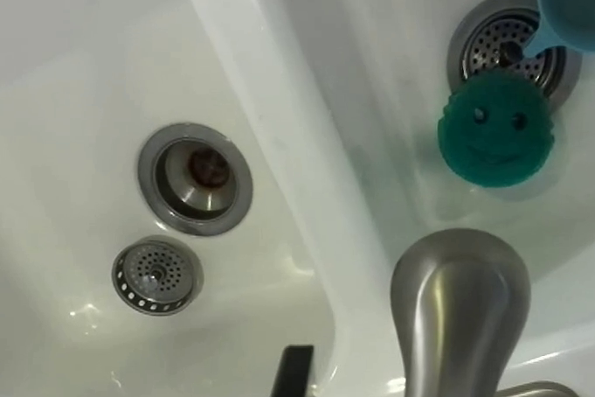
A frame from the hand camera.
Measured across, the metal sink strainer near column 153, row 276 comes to 3.4 in.
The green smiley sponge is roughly 3.8 in across.
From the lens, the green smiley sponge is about 21.6 in away.
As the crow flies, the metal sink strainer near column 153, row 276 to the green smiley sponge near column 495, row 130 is 14.5 in.
